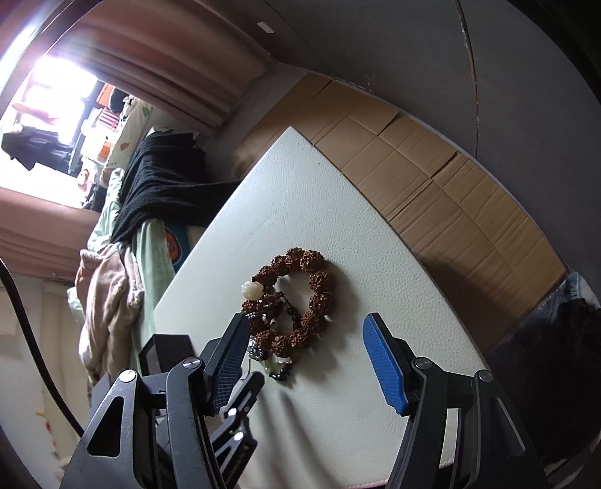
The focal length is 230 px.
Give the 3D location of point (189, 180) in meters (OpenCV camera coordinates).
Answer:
(-0.500, -0.342, 0.888)

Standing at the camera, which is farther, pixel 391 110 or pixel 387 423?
pixel 391 110

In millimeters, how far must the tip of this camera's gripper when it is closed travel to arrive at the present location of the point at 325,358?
63

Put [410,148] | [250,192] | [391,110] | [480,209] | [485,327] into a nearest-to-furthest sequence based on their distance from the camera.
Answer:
[250,192] → [485,327] → [480,209] → [410,148] → [391,110]

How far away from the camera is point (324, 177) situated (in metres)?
0.20

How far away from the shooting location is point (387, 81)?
524mm

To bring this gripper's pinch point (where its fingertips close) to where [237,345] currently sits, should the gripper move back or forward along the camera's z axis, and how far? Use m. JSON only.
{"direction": "back", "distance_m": 0.033}

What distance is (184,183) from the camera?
769mm

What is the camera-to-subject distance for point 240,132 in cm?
116.6

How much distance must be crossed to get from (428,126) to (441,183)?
0.21 meters

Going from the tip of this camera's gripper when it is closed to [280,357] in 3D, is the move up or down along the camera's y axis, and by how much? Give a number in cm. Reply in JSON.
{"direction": "down", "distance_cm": 5.2}

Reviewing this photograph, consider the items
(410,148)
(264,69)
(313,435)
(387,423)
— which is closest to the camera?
(387,423)

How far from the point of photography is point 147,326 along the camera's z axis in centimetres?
42.7

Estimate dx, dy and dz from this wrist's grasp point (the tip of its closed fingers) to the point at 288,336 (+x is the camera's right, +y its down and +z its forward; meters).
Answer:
(-0.015, 0.032, 0.066)

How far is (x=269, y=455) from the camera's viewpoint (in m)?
0.18

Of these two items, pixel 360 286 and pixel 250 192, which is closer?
pixel 360 286

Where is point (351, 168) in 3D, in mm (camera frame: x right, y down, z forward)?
(154, -292, 699)

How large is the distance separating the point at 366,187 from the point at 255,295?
57.6 centimetres

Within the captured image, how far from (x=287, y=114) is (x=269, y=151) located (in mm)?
897

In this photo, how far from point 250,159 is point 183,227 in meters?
0.53

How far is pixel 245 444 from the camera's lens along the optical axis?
12.9cm

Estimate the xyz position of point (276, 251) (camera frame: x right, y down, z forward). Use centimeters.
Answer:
(-2.6, -0.7, 22.2)

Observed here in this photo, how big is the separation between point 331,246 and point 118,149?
5.747ft

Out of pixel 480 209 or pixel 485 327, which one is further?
pixel 480 209

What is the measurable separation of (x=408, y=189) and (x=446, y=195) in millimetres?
110

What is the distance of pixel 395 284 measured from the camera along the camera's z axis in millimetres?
149

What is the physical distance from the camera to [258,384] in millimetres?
193
